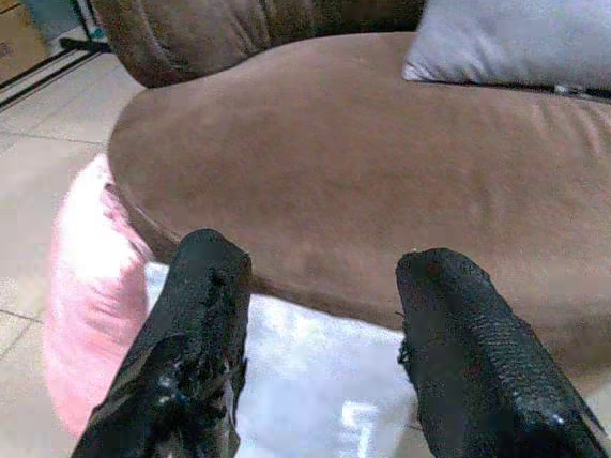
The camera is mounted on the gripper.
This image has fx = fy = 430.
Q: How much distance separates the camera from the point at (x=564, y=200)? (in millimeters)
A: The point at (x=564, y=200) sits about 374 mm away.
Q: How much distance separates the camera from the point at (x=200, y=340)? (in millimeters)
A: The point at (x=200, y=340) sits about 62 mm away.
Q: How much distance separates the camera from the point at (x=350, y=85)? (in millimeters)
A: The point at (x=350, y=85) sits about 514 mm away.
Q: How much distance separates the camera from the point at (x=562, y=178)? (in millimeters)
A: The point at (x=562, y=178) sits about 387 mm away.
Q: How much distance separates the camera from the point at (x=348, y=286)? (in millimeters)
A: The point at (x=348, y=286) sits about 368 mm away.
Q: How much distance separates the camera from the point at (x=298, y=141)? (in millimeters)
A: The point at (x=298, y=141) sits about 443 mm away.
